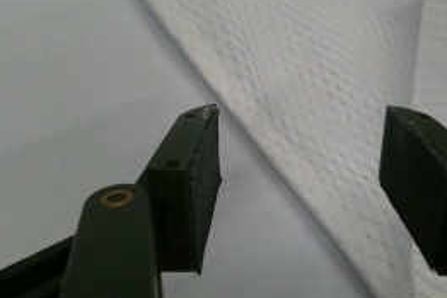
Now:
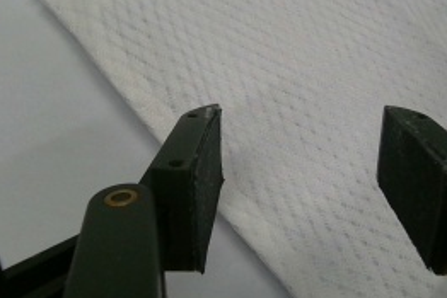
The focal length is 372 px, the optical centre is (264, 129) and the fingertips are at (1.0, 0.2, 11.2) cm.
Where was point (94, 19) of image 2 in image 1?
out of view
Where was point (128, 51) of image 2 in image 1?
[183, 3]
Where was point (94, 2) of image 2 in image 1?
out of view
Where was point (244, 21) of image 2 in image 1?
out of view
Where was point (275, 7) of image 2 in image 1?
out of view
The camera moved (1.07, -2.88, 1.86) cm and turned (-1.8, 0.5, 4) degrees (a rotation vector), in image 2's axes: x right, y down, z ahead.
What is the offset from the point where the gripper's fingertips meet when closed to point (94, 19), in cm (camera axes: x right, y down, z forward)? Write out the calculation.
Match in image 1: out of view, so can't triangulate
Estimated depth ≈ 15.3 cm
Right of the camera = (x − centre x) × depth / focal length = (94 − 264) × 15.3 / 372 = -7.0 cm
Down from the camera = (y − centre y) × depth / focal length = (19 − 129) × 15.3 / 372 = -4.5 cm
From the fingertips = (right, down, depth) − fingertips = (-7.0, -4.5, 15.3) − (1.0, 0.2, 11.2) = (-8.0, -4.7, 4.1) cm
Between the fingers? no
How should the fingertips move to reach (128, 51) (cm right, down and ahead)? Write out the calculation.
Match in image 1: (183, 3)
Lens distortion: small
Corrected for the turn = (183, 3) rotated by (1.8, -0.5, -4) degrees = (170, -4)
Disparity in y = -4 − 51 = -55 px
Pixels from centre = -4 − 129 = -133 px
Depth = (focal length × move down − pixels from centre × move ahead) / disparity = (372 × (-2.88) − (-133) × 1.86) / (-55) = (-1071.36 − (-247.38)) / (-55) = -823.98 / (-55) = 15.0 cm
Right of the camera = (x − centre x) × depth / focal length = (128 − 264) × 15.0 / 372 = -5.5 cm
Down from the camera = (y − centre y) × depth / focal length = (51 − 129) × 15.0 / 372 = -3.1 cm
From the fingertips = (right, down, depth) − fingertips = (-5.5, -3.1, 15.0) − (1.0, 0.2, 11.2) = (-6.5, -3.3, 3.8) cm
Between the fingers? no
